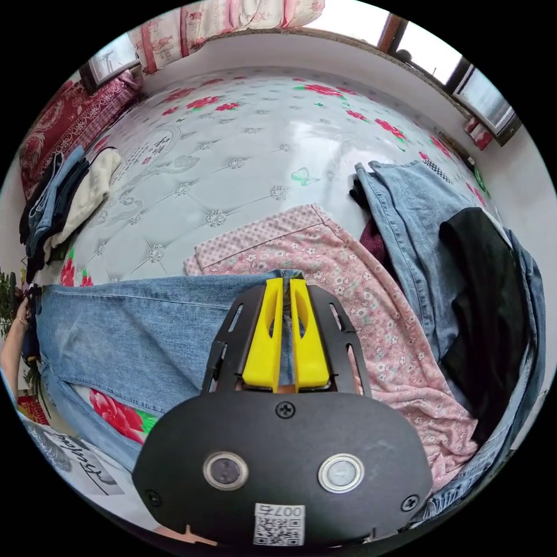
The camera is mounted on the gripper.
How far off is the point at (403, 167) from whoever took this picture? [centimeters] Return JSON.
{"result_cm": 25.7}

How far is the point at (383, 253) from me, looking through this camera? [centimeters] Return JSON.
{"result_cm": 23.1}

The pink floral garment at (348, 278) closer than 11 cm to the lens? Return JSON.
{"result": false}

